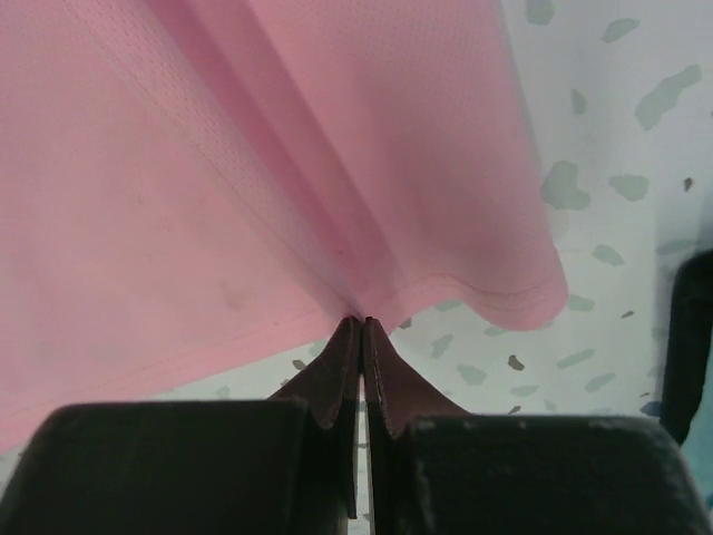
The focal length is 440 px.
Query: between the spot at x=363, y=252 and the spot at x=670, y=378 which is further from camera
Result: I'd go with the spot at x=670, y=378.
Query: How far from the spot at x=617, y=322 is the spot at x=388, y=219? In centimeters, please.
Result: Approximately 11.7 cm.
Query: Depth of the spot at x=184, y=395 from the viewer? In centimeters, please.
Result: I'd estimate 23.4 cm.
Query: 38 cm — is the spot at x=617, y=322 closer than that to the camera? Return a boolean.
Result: True
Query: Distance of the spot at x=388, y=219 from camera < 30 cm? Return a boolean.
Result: True
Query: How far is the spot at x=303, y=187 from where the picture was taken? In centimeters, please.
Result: It's about 14.6 cm away.
